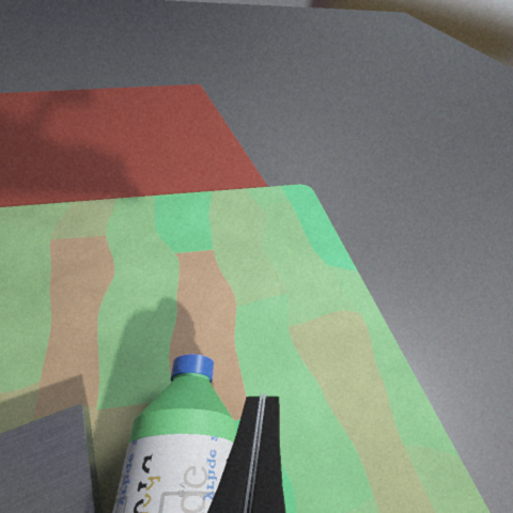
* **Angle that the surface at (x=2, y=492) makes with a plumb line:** 90°
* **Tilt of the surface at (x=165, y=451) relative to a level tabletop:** 10°
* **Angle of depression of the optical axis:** 49°
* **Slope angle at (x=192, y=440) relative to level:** 15°
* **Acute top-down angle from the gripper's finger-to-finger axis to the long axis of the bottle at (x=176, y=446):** 87°
